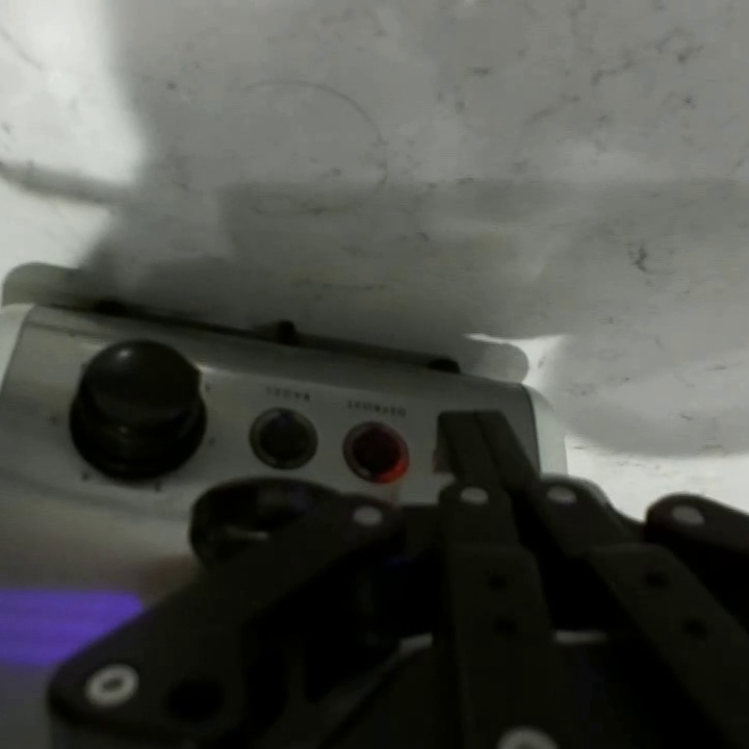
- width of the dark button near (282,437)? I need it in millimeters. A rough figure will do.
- About 16 mm
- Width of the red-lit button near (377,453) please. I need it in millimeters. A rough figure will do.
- About 17 mm
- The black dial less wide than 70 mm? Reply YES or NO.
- YES
